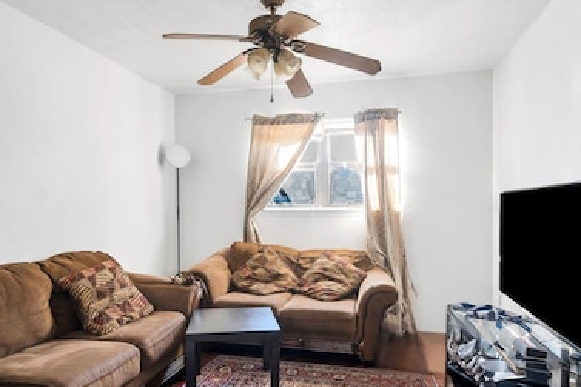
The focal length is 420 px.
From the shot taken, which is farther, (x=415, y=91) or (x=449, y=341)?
(x=415, y=91)

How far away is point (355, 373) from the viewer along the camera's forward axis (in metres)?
3.10

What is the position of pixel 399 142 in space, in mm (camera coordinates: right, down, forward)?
(1094, -501, 4337)

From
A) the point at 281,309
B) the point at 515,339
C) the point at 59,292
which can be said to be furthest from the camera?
the point at 281,309

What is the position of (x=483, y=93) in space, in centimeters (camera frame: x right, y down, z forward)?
(185, -95, 420)

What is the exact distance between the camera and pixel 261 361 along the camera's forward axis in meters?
3.30

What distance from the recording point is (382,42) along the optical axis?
3.41 m

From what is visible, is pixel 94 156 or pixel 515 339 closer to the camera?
pixel 515 339

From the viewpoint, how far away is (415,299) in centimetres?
427

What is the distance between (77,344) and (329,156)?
3035mm

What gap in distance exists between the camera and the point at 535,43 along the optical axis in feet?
9.94

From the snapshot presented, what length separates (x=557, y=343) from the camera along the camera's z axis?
2116mm

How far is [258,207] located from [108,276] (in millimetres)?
1962

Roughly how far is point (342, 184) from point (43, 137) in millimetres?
2814

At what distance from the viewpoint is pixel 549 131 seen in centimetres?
276

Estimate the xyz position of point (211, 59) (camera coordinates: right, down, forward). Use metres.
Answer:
(-0.70, -1.17, 3.74)

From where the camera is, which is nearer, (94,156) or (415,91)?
(94,156)

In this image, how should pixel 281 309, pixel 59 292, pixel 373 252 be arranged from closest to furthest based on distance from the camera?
pixel 59 292 < pixel 281 309 < pixel 373 252

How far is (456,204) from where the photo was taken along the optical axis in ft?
13.8

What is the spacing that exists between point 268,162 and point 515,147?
2.30 meters

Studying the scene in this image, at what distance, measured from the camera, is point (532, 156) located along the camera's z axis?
306 cm

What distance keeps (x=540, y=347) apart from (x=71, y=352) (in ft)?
7.73

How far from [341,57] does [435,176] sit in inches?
85.2
